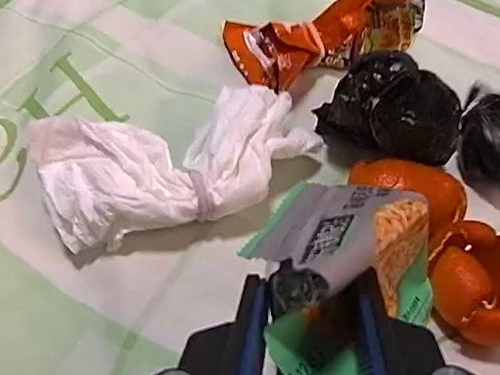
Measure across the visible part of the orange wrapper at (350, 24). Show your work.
True size ≈ 13.4 cm
Edges: (234, 62), (423, 1)
Apparent size = √((423 − 234)² + (62 − 1)²) = 199 px
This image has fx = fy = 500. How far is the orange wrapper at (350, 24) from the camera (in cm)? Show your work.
Depth = focal length × true size / apparent size = 500 × 13.4 / 199 = 33.7 cm
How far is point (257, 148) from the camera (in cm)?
22.3
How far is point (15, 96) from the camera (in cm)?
26.3
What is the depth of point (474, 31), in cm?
42.2
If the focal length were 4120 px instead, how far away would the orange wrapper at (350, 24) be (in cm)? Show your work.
Depth = focal length × true size / apparent size = 4120 × 13.4 / 199 = 277.4 cm
